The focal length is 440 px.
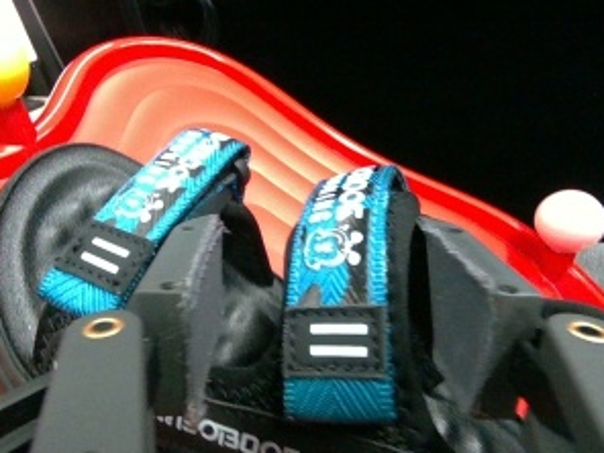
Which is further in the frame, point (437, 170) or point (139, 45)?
point (437, 170)

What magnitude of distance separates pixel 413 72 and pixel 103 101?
47.38 inches

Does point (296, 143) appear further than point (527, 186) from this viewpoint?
No

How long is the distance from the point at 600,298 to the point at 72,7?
1435 mm

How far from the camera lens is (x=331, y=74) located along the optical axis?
1.36m

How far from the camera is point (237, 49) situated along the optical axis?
138.5 centimetres

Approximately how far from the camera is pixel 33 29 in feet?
3.78

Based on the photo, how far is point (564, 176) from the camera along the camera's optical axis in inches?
53.19

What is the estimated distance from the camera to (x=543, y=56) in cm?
115.6

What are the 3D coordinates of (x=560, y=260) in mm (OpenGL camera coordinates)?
(135, -18, -240)

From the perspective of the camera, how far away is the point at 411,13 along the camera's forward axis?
1.18 metres

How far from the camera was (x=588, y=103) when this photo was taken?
3.928 ft

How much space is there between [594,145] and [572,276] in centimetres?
125.0

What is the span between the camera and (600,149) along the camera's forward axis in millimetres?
1266

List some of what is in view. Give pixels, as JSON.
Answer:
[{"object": "sandal", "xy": [254, 313]}]

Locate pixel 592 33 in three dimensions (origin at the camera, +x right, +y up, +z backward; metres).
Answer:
(0.698, 0.465, -1.092)

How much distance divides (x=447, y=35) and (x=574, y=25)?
0.943 ft

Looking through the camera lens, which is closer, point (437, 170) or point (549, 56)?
point (549, 56)
